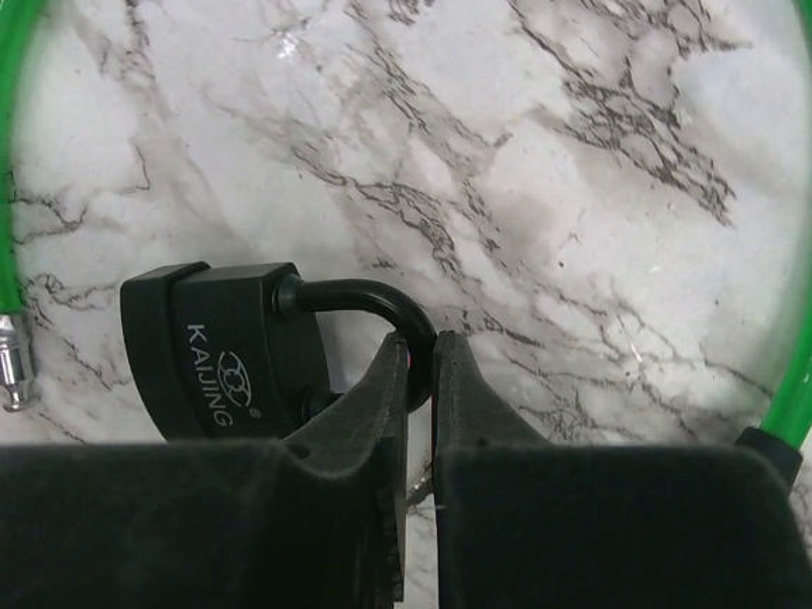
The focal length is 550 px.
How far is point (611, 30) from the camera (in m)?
0.179
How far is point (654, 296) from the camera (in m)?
0.182
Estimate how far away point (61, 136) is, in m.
0.184
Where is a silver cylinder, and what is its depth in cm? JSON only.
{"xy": [17, 365], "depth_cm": 18.2}
